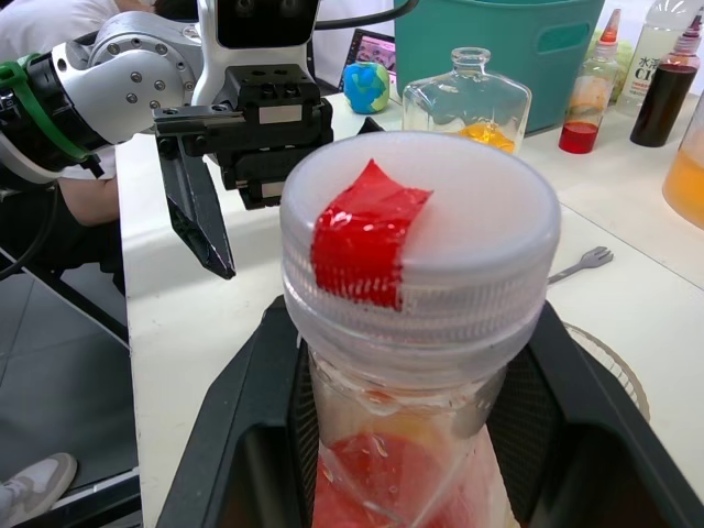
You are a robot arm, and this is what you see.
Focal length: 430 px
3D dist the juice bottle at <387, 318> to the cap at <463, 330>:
1.0 cm
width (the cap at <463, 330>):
3.6 cm
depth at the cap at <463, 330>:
5.5 cm
